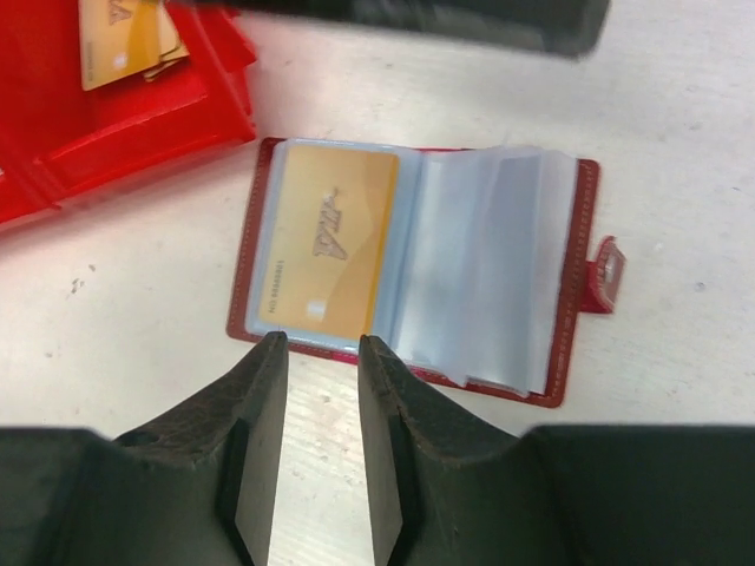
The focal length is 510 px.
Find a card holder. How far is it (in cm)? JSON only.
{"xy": [488, 271], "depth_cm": 21.2}
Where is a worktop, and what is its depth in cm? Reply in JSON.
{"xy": [733, 142], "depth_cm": 19.9}
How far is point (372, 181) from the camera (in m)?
0.23
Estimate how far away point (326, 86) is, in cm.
25.9
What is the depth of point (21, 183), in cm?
26.0
